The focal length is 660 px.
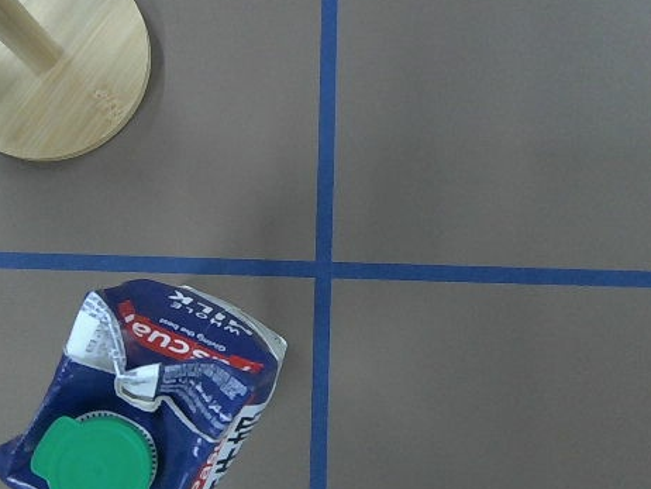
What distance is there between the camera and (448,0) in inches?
16.26

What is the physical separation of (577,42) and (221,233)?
0.810 ft

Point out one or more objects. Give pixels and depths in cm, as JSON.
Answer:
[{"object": "milk", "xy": [148, 446], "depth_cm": 19.8}]

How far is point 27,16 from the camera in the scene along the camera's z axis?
0.34 m

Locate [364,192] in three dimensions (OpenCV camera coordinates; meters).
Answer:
(0.023, -0.032, 0.401)

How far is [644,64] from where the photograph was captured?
41.6cm

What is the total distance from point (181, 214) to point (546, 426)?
0.25m

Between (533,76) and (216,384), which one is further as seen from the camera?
(533,76)

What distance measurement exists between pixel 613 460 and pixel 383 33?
0.957ft

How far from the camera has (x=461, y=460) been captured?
0.39 m

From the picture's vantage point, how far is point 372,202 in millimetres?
400

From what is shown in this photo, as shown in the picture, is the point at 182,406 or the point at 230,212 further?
the point at 230,212

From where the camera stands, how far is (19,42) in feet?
1.13

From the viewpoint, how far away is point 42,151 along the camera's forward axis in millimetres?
380

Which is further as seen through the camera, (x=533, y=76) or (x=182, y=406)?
(x=533, y=76)

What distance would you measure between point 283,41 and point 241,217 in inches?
4.39

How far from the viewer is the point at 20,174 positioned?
39.0 cm

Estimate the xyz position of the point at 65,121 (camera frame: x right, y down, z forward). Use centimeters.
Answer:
(-15.3, -7.2, 38.1)
